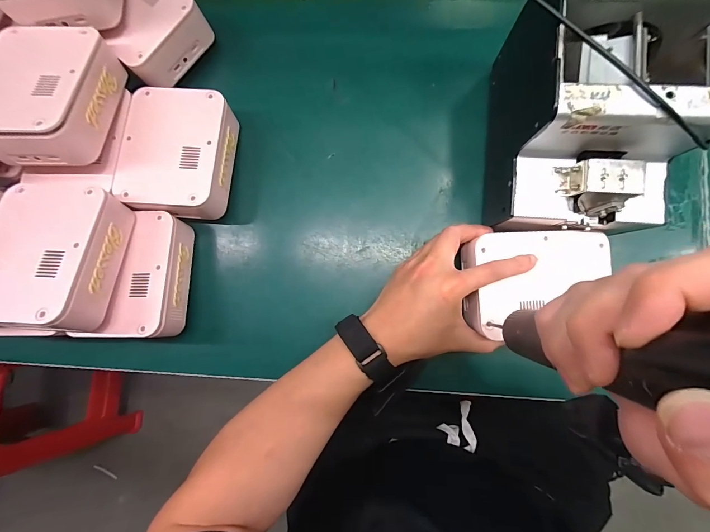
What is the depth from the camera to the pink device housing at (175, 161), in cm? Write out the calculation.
Edge pixels: (202, 89), (181, 218)
True size across the view ≈ 14.1 cm
Apparent size = √((202 - 181)² + (218 - 89)²) = 131 px
Focal length ≈ 330 px
Distance = focal length · true size / apparent size = 330 · 14.1 / 131 = 35.5 cm
